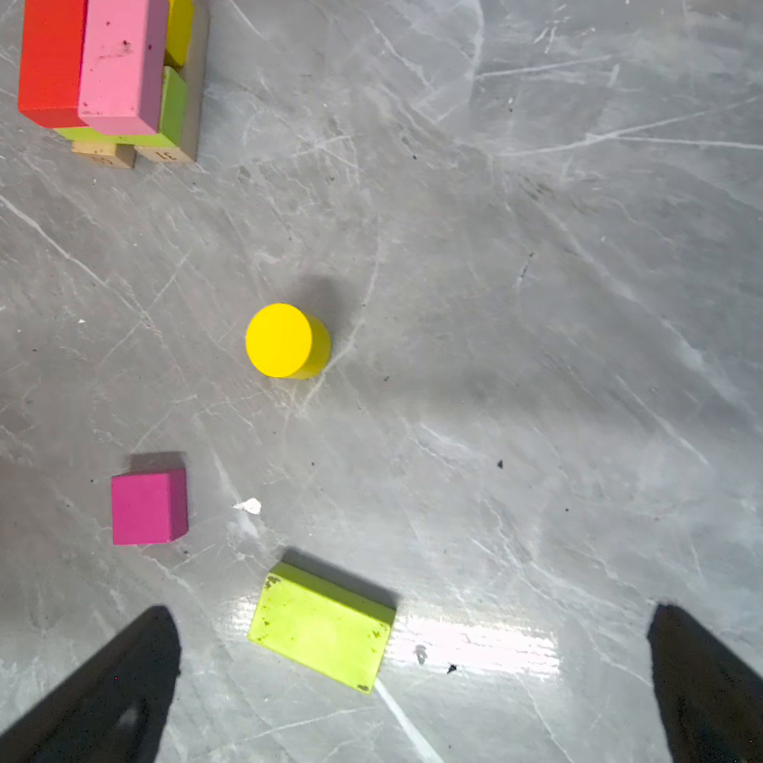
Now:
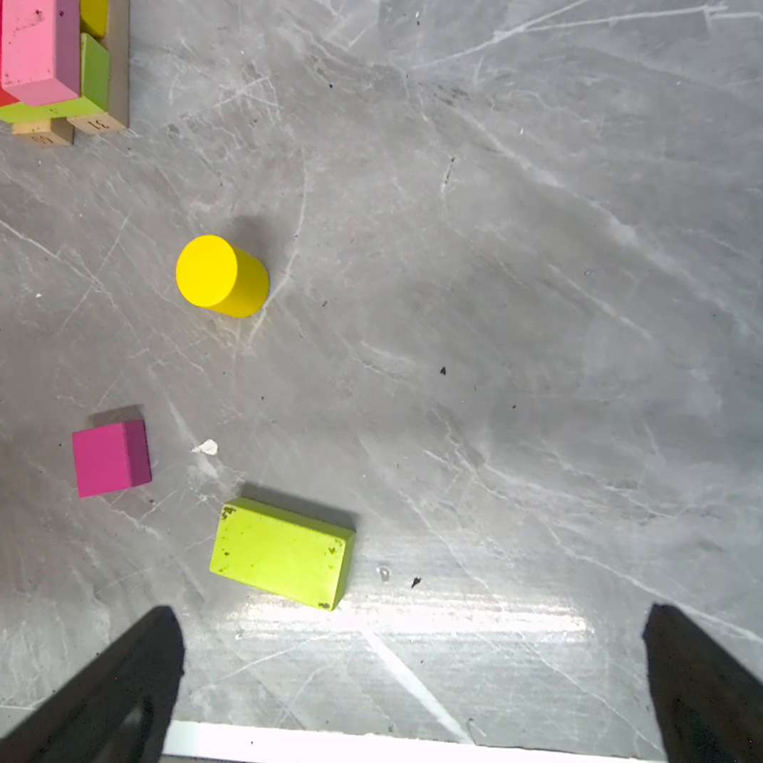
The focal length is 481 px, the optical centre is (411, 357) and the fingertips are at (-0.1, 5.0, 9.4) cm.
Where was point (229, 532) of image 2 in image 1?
[271, 602]
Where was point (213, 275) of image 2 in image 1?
[286, 346]
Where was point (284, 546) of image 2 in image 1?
[327, 623]
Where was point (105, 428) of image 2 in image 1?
[148, 476]
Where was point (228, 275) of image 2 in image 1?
[302, 348]
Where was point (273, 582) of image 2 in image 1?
[312, 658]
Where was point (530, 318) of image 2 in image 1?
[591, 425]
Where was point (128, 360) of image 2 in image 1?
[173, 404]
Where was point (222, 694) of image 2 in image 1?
[242, 756]
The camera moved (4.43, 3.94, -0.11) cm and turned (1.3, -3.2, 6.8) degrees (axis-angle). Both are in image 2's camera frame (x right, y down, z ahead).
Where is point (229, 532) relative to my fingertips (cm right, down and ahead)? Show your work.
Same point in image 1: (271, 602)
Lens distortion: small
Corrected for the turn = (271, 602) rotated by (-1.3, 3.2, -6.8) degrees = (329, 626)
Disparity in x = 329 - 229 = 100 px
Pixels from centre = 329 - 411 = -82 px
Depth = (focal length × move right - pixels from centre × move ahead) / disparity = (481 × 4.43 - (-82) × (-0.11)) / 100 = (2130.83 - 9.02) / 100 = 2121.81 / 100 = 21.2 cm
Right of the camera ≈ -8.1 cm
Down from the camera ≈ 7.2 cm
Offset = (right, down, depth) - fingertips = (-8.1, 7.2, 21.2) - (-0.1, 5.0, 9.4) = (-8.0, 2.2, 11.8) cm
Would the fingertips close on that exact spot? no
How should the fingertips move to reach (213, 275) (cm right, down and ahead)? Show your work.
Same point in image 1: (286, 346)
Lens distortion: small
Corrected for the turn = (286, 346) rotated by (-1.3, 3.2, -6.8) degrees = (314, 370)
Disparity in x = 314 - 213 = 101 px
Pixels from centre = 314 - 411 = -97 px
Depth = (focal length × move right - pixels from centre × move ahead) / disparity = (481 × 4.43 - (-97) × (-0.11)) / 101 = (2130.83 - 10.67) / 101 = 2120.16 / 101 = 21.0 cm
Right of the camera ≈ -8.7 cm
Down from the camera ≈ -3.4 cm
Offset = (right, down, depth) - fingertips = (-8.7, -3.4, 21.0) - (-0.1, 5.0, 9.4) = (-8.6, -8.4, 11.6) cm
Would the fingertips close on that exact spot? no
